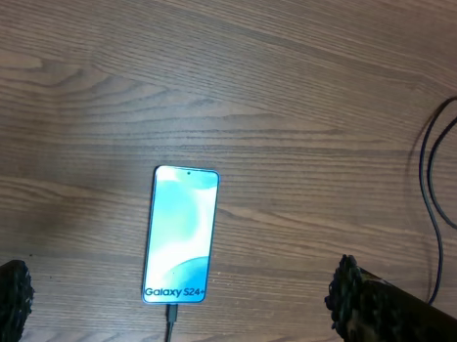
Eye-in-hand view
Per the end effector's camera, does it need to go up or down to point at the connector located at 170,311?
down
Tell me the sideways distance I'd have to cover to line up with the connector located at 170,311. Give it in cm. Just the number. Count right as positive.
-1.8
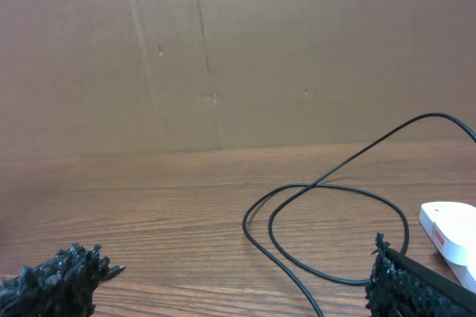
Tell me the sideways distance I'd have to cover to line up with the socket located at 473,232. Give it in cm. Just the number. Positive means right.
22.1
